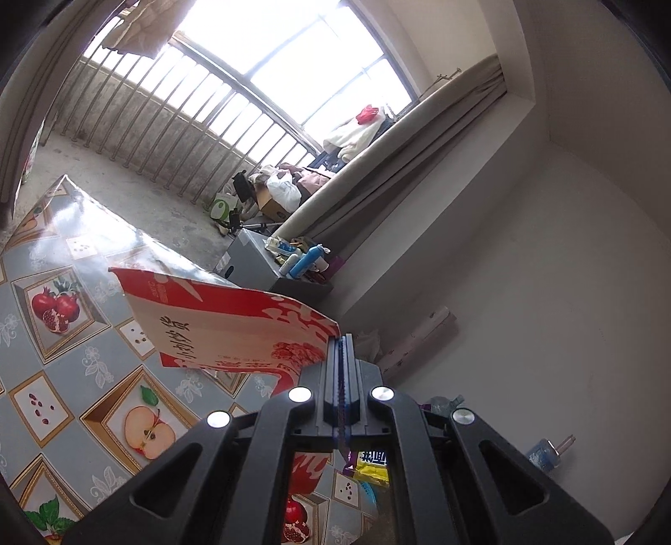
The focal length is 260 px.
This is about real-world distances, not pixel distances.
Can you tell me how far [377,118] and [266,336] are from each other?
7.557ft

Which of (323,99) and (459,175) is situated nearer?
(459,175)

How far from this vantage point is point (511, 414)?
1.321m

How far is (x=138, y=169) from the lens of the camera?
1.540 metres

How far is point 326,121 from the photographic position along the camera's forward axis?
7.163ft

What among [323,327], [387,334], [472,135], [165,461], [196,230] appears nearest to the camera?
[165,461]

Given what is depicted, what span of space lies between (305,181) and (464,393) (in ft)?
6.153

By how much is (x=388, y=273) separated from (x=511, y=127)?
137.7cm

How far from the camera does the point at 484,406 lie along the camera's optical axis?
1.446 metres

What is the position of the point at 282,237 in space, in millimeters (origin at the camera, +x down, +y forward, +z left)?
(-269, 1510, 325)

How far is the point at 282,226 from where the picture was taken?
4.920 ft

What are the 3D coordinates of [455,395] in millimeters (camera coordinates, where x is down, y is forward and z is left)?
(814, 1575, -852)

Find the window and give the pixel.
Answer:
(268,58)

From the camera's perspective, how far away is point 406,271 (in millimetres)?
1633

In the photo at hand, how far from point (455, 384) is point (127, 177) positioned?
2892mm

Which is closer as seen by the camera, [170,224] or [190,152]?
[170,224]

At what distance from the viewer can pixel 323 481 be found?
332 mm

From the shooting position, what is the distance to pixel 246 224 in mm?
1686
